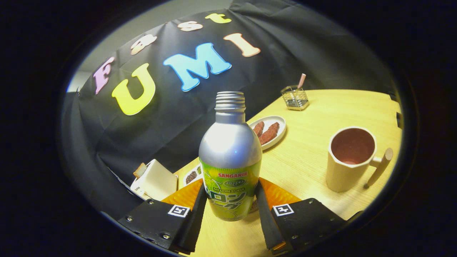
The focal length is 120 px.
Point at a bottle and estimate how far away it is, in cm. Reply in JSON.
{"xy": [230, 148], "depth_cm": 9.1}
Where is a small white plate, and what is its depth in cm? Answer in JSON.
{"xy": [269, 120], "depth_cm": 50.2}
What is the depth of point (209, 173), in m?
0.098
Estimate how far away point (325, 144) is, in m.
0.238
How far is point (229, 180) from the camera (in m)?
0.093
